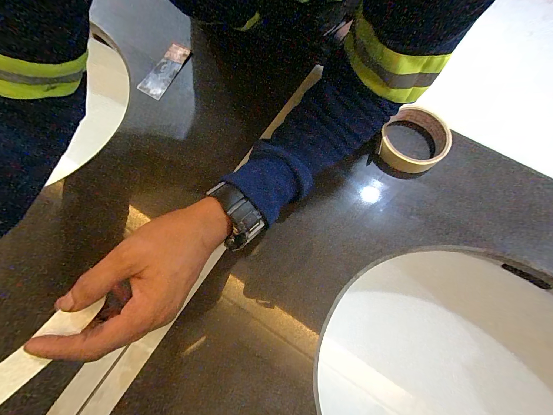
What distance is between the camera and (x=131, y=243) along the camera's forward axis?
19.1 centimetres

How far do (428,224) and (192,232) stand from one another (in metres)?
0.28

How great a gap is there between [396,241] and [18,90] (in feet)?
1.38

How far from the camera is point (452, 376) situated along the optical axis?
37.2 cm

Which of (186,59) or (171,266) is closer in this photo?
(171,266)

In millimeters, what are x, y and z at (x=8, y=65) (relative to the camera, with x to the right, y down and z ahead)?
(-230, -122, 215)

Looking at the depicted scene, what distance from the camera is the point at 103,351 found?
17.4 cm

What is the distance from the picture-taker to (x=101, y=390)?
0.817 ft

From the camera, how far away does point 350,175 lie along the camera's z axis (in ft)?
1.07

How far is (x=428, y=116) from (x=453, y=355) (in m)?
0.35

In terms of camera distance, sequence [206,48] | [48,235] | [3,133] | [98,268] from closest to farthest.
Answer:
[98,268], [3,133], [48,235], [206,48]

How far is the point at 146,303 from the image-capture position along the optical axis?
0.18 meters

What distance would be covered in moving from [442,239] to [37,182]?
46.2 cm

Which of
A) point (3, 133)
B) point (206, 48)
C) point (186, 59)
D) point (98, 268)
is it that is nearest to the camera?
point (98, 268)

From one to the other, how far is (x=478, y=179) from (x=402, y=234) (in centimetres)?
12.4

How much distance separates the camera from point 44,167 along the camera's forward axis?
275mm

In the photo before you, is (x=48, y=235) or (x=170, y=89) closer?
(x=48, y=235)

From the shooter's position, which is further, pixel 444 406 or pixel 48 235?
pixel 444 406

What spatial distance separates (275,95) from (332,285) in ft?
0.87

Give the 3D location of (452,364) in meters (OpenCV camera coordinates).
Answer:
(0.264, 0.235, 0.375)

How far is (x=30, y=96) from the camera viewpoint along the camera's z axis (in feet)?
0.81

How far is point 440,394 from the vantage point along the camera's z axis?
14.67 inches

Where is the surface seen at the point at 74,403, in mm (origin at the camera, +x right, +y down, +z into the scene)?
(-198, 192, 245)
